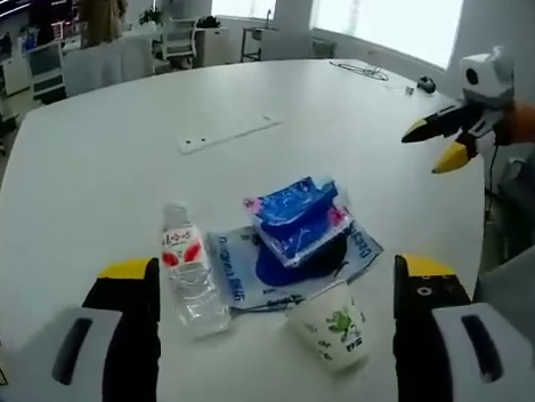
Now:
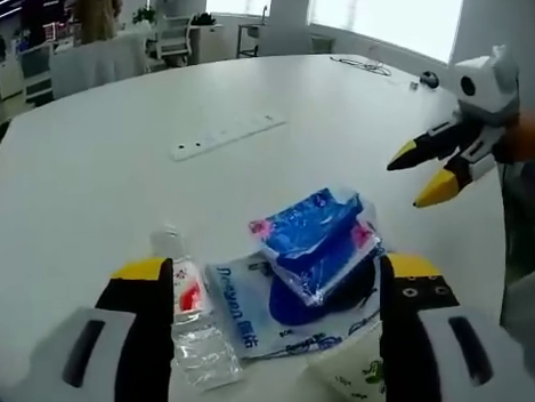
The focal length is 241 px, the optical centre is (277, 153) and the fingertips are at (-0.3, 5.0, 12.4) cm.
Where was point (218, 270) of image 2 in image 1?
[217, 237]
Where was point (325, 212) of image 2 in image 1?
[306, 196]
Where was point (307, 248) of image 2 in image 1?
[287, 219]
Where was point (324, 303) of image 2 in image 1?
[300, 265]
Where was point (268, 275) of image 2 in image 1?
[257, 244]
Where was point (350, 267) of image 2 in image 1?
[325, 240]
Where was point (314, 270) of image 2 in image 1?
[293, 239]
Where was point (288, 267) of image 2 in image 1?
[270, 232]
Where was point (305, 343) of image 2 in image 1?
[283, 300]
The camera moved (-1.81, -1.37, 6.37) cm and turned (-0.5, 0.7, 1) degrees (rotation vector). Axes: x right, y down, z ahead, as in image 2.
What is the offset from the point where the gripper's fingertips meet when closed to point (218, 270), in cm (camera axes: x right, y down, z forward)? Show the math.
In image 1: (217, 237)
Lens distortion: too large to triangulate
Estimated depth ~ 21.6 cm
Right of the camera ~ -5.9 cm
Down from the camera ~ 11.6 cm
From the fingertips = (right, down, depth) - fingertips = (-5.9, 11.6, 21.6) - (-0.3, 5.0, 12.4) = (-5.6, 6.6, 9.2) cm
Between the fingers? no
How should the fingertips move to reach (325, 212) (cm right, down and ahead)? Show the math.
In image 1: (306, 196)
Lens distortion: too large to triangulate
Estimated depth ~ 26.6 cm
Right of the camera ~ 5.6 cm
Down from the camera ~ 6.8 cm
From the fingertips = (right, down, depth) - fingertips = (5.6, 6.8, 26.6) - (-0.3, 5.0, 12.4) = (5.9, 1.8, 14.2) cm
Between the fingers? no
